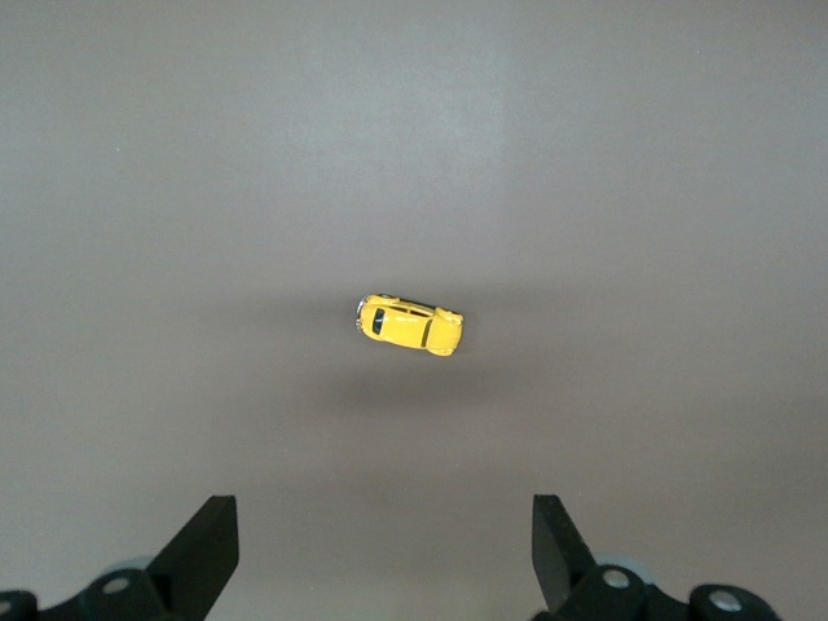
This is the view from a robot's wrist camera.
- Find the true width of the yellow beetle car. Report lengths in mm.
- 46 millimeters
- Roughly how long would you say the yellow beetle car is (mm)?
- 108 millimeters
- How far off is the yellow beetle car from whoever took this picture (mm)?
- 498 millimeters
